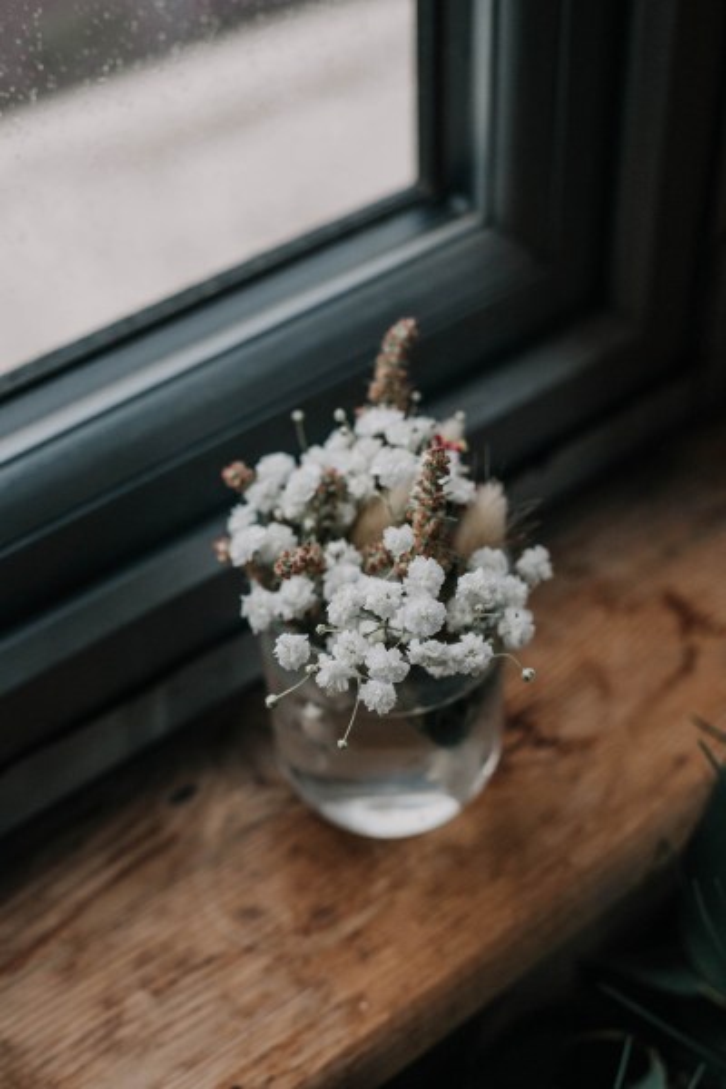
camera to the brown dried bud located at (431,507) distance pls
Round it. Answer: 24 in
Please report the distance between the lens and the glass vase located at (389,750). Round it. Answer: 27 in
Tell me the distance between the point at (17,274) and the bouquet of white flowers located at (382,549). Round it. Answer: 6 in
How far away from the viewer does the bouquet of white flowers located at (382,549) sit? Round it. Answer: 25 in
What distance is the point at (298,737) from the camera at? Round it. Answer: 28 in
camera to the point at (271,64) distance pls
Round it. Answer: 29 in
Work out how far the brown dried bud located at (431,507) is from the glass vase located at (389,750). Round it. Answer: 4 in
